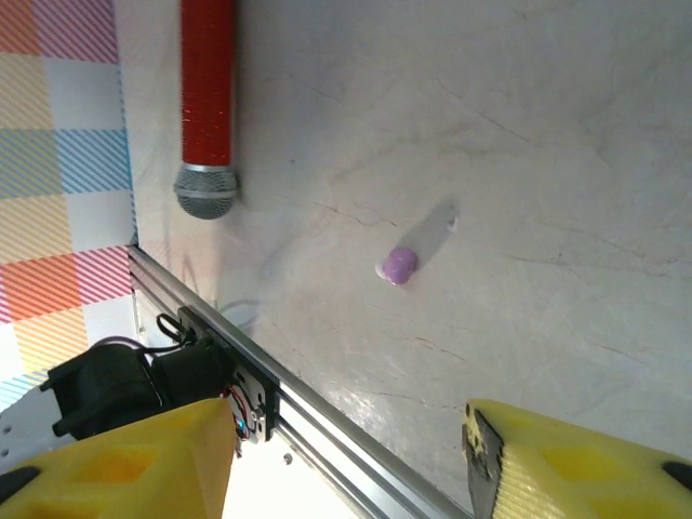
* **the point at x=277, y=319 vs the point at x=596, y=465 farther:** The point at x=277, y=319.
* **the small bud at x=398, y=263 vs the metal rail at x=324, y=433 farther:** The metal rail.
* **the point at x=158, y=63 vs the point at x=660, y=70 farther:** The point at x=158, y=63.
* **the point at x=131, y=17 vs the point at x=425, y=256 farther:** The point at x=131, y=17.
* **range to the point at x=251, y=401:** 40.8 cm.
